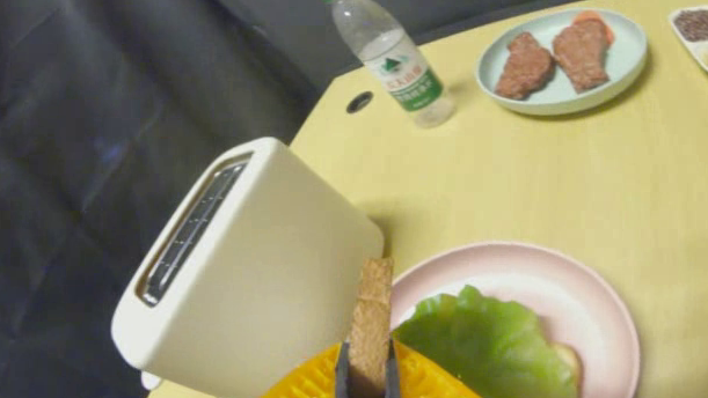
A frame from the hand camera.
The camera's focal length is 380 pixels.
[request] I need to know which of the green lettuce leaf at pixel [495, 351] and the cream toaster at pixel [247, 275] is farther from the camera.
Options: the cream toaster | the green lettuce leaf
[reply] the cream toaster
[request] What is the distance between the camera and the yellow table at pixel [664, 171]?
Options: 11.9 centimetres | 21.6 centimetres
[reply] 21.6 centimetres
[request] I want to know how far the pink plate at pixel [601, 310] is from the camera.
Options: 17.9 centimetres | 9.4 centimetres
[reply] 17.9 centimetres
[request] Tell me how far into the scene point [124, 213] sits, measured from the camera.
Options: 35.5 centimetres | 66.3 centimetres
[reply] 66.3 centimetres
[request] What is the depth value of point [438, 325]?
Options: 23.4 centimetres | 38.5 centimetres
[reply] 23.4 centimetres
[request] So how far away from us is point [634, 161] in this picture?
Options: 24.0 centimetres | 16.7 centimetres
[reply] 24.0 centimetres
